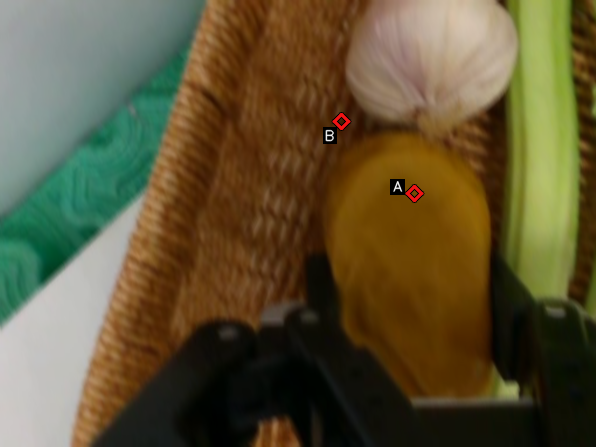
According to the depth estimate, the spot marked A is 179mm from the camera.
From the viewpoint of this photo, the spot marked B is 217mm away.
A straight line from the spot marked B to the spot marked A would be 48mm long.
